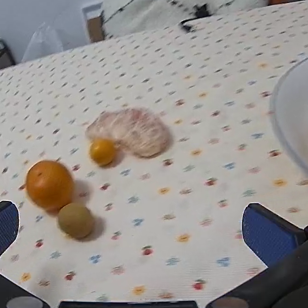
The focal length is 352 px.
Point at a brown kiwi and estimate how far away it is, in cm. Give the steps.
Pixel: (75, 220)
Opposite edges: (62, 207), (90, 235)
Apparent span = √((90 - 62)² + (235 - 207)²) = 40 px
Physical span ≈ 2.8 cm
Distance from the camera = focal length × physical span / apparent span = 352 × 2.8 / 40 = 24.6 cm
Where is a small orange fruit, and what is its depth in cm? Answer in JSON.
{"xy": [103, 151], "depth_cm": 30.6}
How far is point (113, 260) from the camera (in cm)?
22.7
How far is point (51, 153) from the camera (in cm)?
35.8
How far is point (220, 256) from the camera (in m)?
0.20
